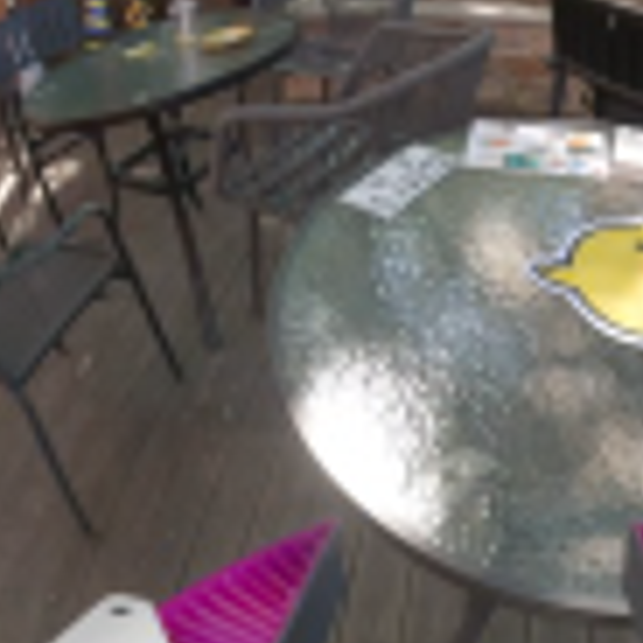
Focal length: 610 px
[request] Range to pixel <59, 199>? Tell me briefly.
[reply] 259cm, roughly.
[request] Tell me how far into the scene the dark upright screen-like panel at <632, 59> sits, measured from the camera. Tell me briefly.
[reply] About 116cm.
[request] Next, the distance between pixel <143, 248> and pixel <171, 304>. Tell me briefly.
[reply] 37cm
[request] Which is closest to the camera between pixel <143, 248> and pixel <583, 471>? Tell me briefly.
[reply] Pixel <583, 471>, by the look of it.
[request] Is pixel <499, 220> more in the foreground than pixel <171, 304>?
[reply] yes
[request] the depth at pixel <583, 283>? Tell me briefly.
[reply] Close to 63cm.
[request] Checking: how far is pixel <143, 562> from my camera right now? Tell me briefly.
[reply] Roughly 126cm.
